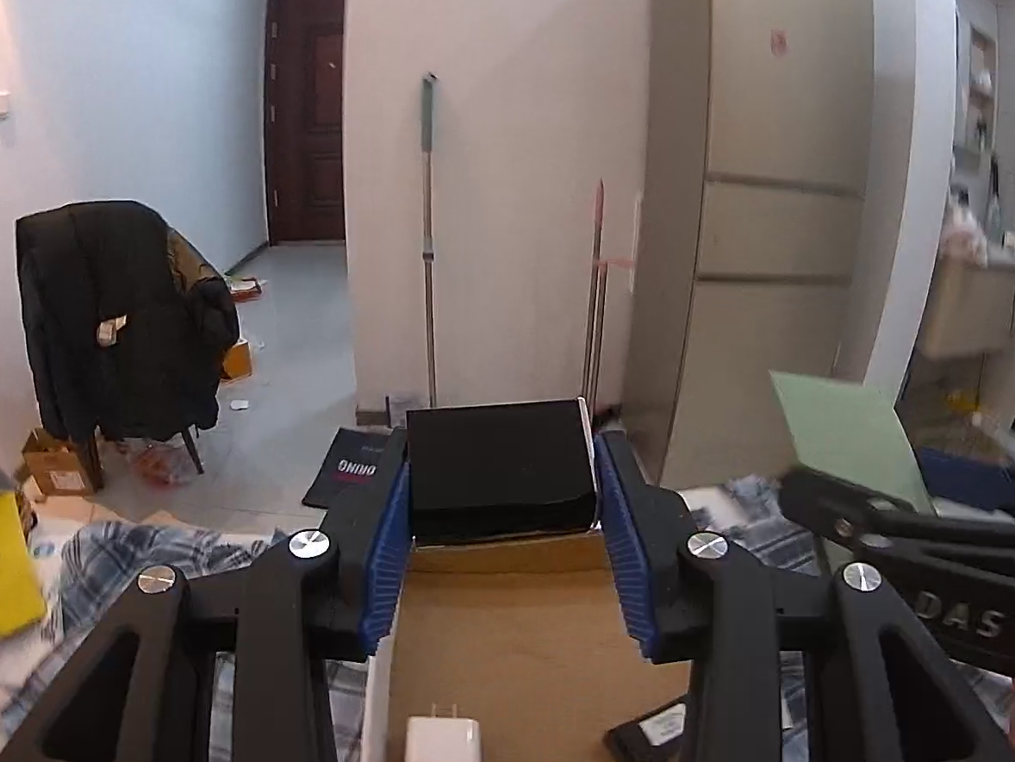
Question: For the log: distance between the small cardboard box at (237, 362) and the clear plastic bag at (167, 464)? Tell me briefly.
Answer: Straight-line distance, the small cardboard box at (237, 362) to the clear plastic bag at (167, 464): 28.0 inches.

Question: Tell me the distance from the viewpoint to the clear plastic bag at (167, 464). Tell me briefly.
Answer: The depth of the clear plastic bag at (167, 464) is 55.5 inches.

